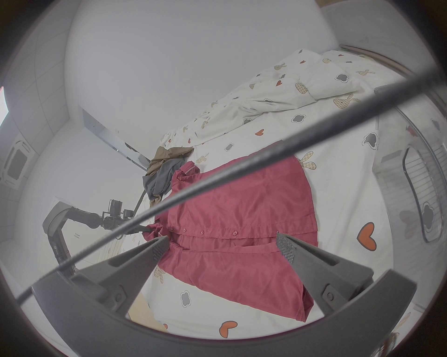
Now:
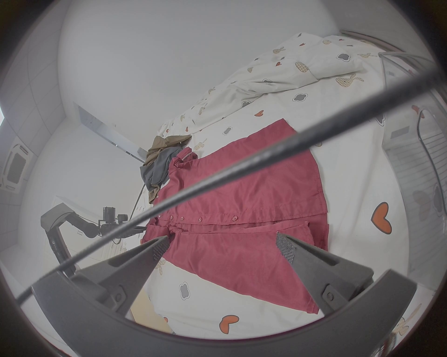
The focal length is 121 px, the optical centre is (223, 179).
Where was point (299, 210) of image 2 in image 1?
[292, 228]
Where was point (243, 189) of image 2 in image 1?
[243, 206]
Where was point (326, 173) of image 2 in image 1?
[318, 195]
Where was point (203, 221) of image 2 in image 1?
[205, 234]
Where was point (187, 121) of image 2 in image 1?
[189, 133]
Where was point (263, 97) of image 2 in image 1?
[263, 116]
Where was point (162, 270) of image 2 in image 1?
[163, 278]
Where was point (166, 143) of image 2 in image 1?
[169, 155]
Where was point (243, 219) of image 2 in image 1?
[243, 234]
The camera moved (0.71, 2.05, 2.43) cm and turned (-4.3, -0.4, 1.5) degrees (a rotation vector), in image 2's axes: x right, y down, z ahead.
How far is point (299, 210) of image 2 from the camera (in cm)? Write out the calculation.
In image 1: (292, 228)
Lens distortion: too large to triangulate
Estimated depth ≈ 16.0 cm
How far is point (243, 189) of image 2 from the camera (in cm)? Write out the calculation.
In image 1: (243, 206)
Lens distortion: small
Corrected for the turn = (243, 206) rotated by (4.3, 0.4, -1.5) degrees = (244, 196)
Shift in y = 196 - 189 = 7 px, too small to triangulate
Estimated depth ≈ 25.6 cm
